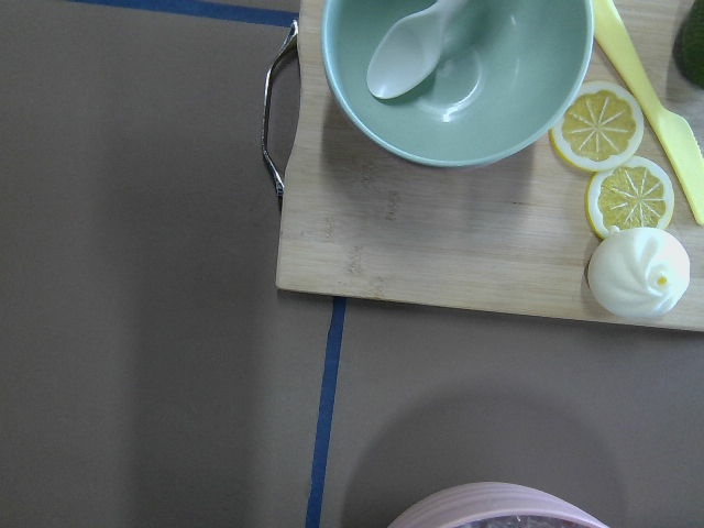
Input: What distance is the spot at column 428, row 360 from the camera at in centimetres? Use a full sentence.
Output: In this image, the depth of the spot at column 428, row 360 is roughly 34.7 centimeters.
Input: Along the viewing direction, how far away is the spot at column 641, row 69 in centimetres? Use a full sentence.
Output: From the viewpoint of this photo, the spot at column 641, row 69 is 33.0 centimeters away.
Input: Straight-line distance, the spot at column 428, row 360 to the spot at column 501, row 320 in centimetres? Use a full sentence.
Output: From the spot at column 428, row 360 to the spot at column 501, row 320 it is 5.6 centimeters.
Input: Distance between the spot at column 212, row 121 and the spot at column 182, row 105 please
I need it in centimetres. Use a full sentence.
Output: The Euclidean distance from the spot at column 212, row 121 to the spot at column 182, row 105 measures 2.3 centimeters.
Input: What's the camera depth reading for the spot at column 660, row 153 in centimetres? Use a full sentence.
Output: The spot at column 660, row 153 appears at a camera distance of 33.5 centimeters.
